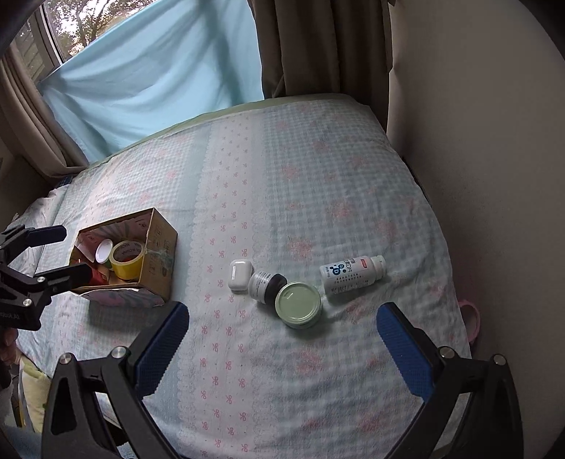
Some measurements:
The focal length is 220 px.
[request] Camera-to-point at (103, 250) range?
[reply] The depth is 43.3 centimetres.
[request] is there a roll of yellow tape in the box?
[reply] yes, there's a yellow roll of tape in it.
[request] Give me the range from the camera to the bed at (317, 174).
[reply] Roughly 49.7 centimetres from the viewpoint.
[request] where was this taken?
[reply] on a bed in a bedroom
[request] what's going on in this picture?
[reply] a gripper with dark blue pads is held over a patterned sheet with a few small containers and an open cardboard box on it.
[request] Please verify whether the lens is less than 60 centimetres from the small black-capped jar at (264, 284). (yes/no)
[reply] yes
[request] Is the cardboard box at (160, 247) less than 20 centimetres away from where the picture was taken? (yes/no)
[reply] no
